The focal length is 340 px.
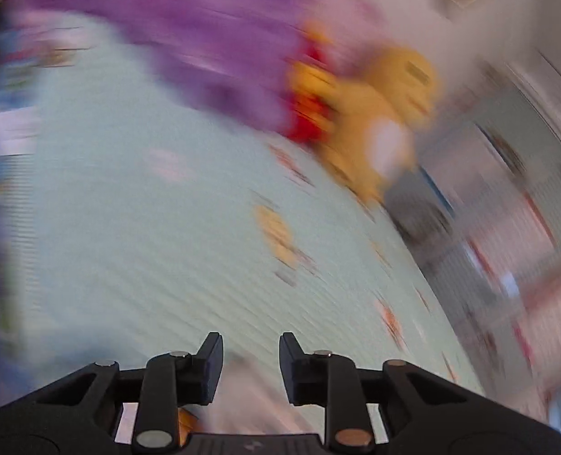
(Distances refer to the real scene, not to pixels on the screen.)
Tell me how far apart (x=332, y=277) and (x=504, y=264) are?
2085 mm

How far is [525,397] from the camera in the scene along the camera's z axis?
67.39 inches

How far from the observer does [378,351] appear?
1.664ft

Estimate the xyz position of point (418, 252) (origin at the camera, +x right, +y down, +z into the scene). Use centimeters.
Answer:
(100.7, 16.2, 230.8)

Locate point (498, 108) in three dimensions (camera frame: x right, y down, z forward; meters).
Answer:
(1.647, -0.928, 2.044)

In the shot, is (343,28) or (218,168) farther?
(343,28)

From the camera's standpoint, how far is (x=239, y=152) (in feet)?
1.729

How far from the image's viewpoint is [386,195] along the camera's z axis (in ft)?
8.067

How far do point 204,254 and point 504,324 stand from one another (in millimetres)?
2394

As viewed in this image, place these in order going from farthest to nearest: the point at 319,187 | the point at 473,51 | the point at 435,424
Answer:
1. the point at 473,51
2. the point at 319,187
3. the point at 435,424

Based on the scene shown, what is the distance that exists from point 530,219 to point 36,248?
258.8cm

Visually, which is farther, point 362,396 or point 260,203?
point 260,203

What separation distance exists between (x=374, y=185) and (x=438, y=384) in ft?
3.840

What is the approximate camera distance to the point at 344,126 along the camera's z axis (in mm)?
1040

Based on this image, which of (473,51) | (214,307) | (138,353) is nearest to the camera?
(138,353)

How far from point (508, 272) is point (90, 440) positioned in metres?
2.529

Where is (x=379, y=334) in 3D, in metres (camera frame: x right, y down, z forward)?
(0.175, 0.182, 0.549)

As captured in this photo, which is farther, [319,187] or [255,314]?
[319,187]

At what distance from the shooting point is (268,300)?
13.52 inches

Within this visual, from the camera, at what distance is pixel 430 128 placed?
2214mm

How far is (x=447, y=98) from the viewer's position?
1.848 meters

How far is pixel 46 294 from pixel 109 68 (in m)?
0.290

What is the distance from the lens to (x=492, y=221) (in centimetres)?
205.2
